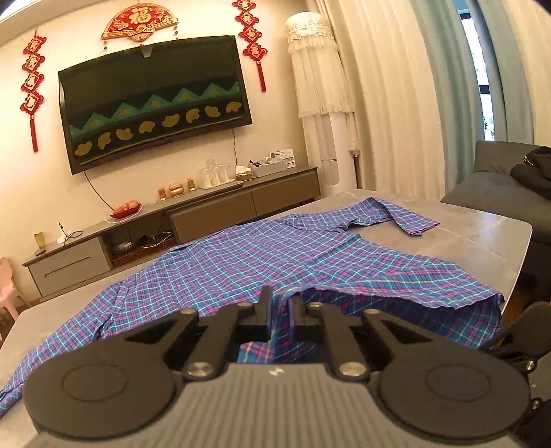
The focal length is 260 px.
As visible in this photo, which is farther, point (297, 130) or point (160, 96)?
point (297, 130)

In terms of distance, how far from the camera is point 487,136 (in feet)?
4.220

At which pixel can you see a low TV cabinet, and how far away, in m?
(179, 221), 1.544 m

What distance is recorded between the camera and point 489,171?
1.112m

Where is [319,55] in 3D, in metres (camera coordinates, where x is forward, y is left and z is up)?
(1.606, -0.321, 1.388)

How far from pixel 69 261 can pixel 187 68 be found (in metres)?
1.573

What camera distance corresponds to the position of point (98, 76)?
120.1 cm

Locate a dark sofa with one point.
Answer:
[499,193]

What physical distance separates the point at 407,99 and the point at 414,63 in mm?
284

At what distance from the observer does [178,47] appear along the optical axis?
141.9 centimetres

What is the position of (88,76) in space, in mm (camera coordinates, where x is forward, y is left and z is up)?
(1161, 1337, 1117)

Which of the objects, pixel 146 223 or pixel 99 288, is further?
pixel 146 223

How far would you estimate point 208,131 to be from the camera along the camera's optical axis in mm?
1745

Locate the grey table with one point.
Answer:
[482,227]

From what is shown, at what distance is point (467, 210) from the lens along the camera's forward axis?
23.32 inches

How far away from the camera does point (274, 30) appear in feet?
5.832

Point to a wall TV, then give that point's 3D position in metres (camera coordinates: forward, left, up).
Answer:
(155, 100), at (1.470, 0.865, 0.948)

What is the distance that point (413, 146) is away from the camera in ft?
5.159

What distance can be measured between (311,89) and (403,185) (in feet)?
3.391

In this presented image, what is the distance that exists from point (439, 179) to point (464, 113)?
516 millimetres

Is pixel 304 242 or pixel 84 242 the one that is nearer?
pixel 304 242
